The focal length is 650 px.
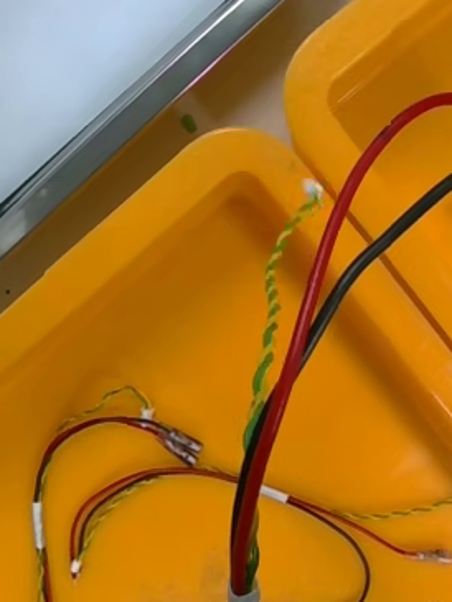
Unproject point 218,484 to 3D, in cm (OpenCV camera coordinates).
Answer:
(-0.3, 8.7, 30.4)

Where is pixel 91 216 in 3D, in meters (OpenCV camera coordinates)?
(-0.059, -0.037, 0.293)

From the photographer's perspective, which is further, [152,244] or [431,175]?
[431,175]

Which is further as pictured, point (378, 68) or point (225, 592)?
point (225, 592)

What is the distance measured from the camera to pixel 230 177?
0.738 feet

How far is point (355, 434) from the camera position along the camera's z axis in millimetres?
299

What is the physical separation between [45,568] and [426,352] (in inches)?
8.30

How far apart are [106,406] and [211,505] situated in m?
0.069

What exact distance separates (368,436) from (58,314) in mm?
154

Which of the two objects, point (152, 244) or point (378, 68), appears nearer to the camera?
point (152, 244)

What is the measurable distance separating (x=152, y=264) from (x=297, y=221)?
8.9 cm

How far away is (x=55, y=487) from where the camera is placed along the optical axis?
305mm

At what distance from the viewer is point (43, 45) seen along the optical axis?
0.282 m

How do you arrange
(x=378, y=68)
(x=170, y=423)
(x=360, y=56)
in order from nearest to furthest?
(x=360, y=56) → (x=378, y=68) → (x=170, y=423)

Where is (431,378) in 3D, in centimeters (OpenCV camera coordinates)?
(7.4, 2.8, 23.1)

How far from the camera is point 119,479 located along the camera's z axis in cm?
30.2

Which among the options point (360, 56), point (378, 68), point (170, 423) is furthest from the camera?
point (170, 423)

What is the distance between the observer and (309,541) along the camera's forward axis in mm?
306

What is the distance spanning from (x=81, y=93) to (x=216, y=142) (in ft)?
0.302

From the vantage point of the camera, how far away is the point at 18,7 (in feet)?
0.921

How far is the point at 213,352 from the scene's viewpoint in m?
0.296

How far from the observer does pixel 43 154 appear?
288 mm

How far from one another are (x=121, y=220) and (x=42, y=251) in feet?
0.274
